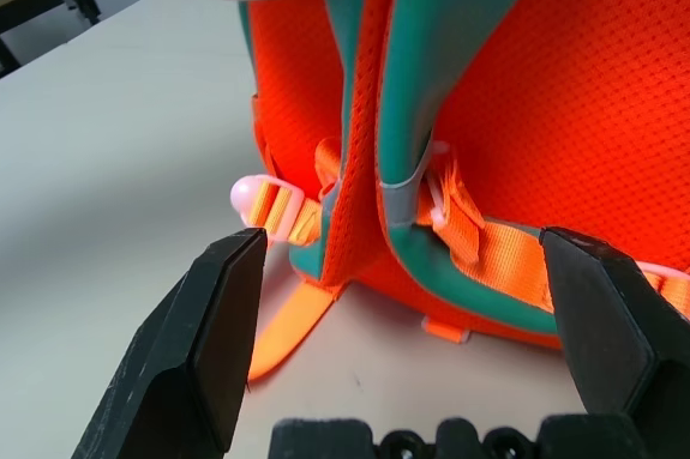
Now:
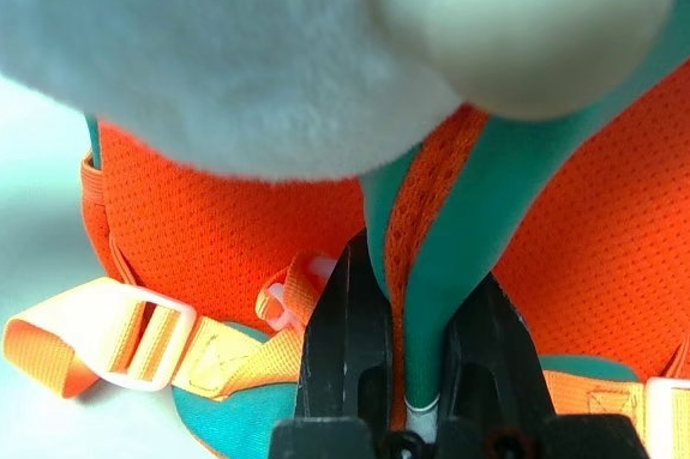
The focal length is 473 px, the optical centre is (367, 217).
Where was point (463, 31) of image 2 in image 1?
out of view
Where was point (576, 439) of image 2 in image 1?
on the gripper
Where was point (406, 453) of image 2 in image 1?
on the gripper
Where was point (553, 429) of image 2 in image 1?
on the gripper
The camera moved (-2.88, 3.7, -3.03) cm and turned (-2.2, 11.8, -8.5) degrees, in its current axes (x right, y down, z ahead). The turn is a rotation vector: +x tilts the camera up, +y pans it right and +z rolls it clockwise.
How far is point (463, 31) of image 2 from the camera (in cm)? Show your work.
In image 1: out of view, so can't triangulate
Depth by eye ≈ 5.0 cm
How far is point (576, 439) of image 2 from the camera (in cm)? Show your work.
In image 1: it moves with the camera, so can't triangulate
Depth by eye ≈ 6.2 cm
